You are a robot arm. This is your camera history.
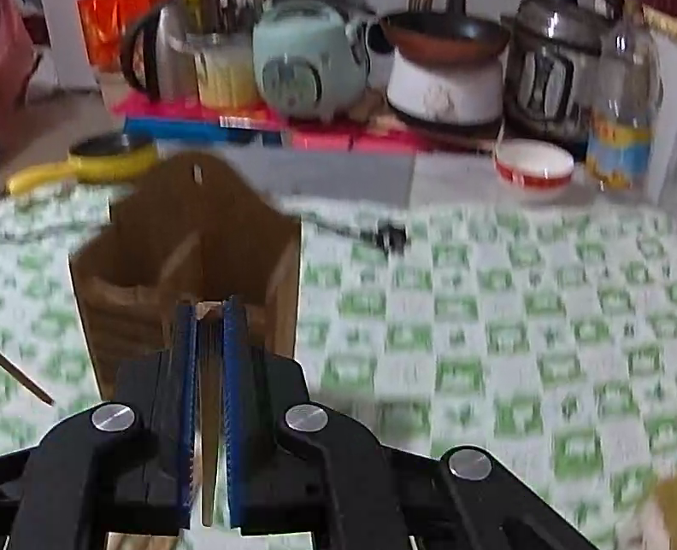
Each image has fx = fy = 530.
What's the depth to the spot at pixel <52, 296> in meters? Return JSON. {"value_m": 0.487}
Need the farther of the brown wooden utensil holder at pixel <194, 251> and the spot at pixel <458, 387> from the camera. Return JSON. {"value": "spot at pixel <458, 387>"}
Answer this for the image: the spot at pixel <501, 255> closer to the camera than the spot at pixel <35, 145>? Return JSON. {"value": true}
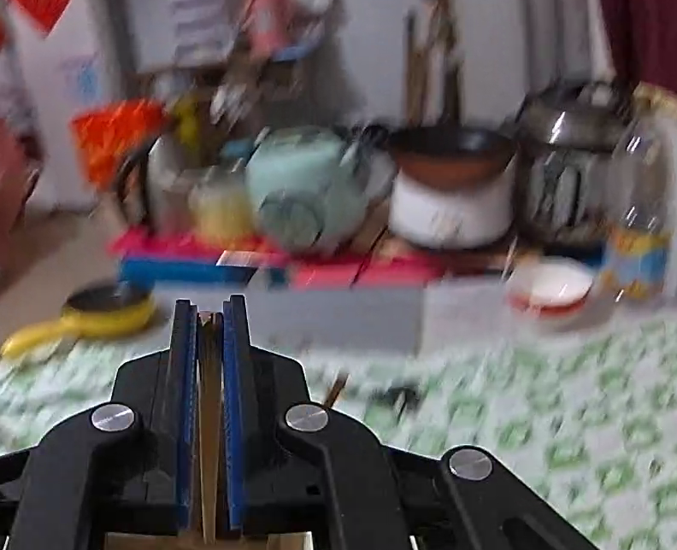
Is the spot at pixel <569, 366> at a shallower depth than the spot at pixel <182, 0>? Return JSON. {"value": true}
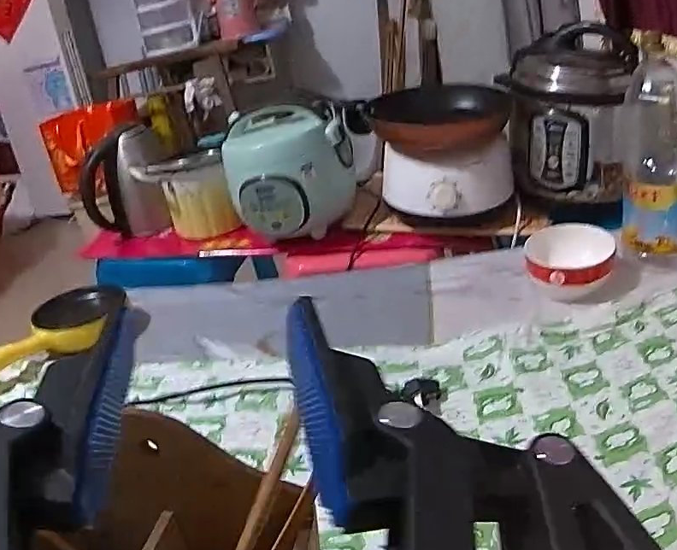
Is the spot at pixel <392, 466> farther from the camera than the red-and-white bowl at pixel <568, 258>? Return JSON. {"value": false}
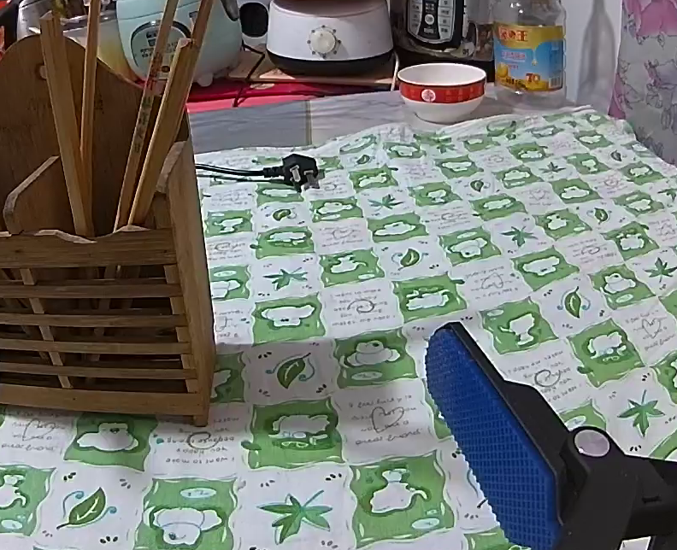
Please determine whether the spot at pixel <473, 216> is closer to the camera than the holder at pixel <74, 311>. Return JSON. {"value": false}
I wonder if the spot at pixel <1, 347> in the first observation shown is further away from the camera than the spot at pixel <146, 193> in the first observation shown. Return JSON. {"value": true}
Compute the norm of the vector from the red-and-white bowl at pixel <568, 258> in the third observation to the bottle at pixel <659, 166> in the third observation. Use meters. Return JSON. {"value_m": 0.169}
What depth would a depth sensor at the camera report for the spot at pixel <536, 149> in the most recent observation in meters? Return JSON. {"value_m": 0.542}
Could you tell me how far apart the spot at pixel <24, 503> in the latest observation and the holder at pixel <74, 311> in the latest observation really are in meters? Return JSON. {"value_m": 0.103}
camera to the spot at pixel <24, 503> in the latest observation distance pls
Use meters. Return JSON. {"value_m": 0.207}
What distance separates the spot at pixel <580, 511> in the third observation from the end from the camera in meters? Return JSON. {"value_m": 0.397}
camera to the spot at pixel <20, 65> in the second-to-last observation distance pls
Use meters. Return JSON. {"value_m": 1.999}
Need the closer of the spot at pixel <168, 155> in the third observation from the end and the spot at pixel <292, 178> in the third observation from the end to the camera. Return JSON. {"value": "spot at pixel <292, 178> in the third observation from the end"}
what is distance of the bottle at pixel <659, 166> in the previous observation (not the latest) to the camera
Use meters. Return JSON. {"value_m": 0.565}
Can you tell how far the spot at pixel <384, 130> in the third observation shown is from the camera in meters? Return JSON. {"value_m": 0.773}
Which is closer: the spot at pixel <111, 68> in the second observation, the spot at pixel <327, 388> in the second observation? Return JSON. {"value": "spot at pixel <327, 388> in the second observation"}
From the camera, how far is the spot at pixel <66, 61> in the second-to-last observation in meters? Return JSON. {"value_m": 1.996}
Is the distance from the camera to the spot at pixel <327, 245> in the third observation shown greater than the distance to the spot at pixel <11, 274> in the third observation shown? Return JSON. {"value": false}
